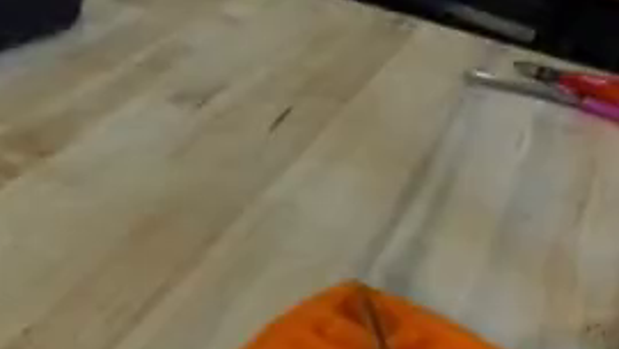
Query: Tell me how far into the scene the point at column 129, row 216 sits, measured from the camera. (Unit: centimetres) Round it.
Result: It's 51 centimetres away.
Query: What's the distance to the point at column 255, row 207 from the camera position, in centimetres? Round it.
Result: Estimated at 55 centimetres.
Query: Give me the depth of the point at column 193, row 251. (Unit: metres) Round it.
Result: 0.50 metres.
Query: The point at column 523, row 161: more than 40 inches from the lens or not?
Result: nope
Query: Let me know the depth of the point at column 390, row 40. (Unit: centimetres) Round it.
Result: The camera is 90 centimetres from the point at column 390, row 40.
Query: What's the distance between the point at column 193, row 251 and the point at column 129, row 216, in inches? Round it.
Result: Close to 2 inches.
